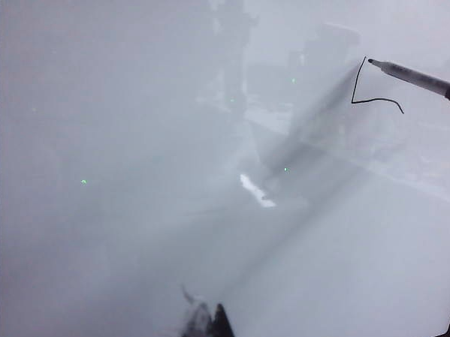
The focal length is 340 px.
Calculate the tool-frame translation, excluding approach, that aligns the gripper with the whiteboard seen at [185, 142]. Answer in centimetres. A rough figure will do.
Move 5 centimetres to the left and 6 centimetres down.
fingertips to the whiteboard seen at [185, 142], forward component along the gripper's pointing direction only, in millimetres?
Estimated 265 millimetres.
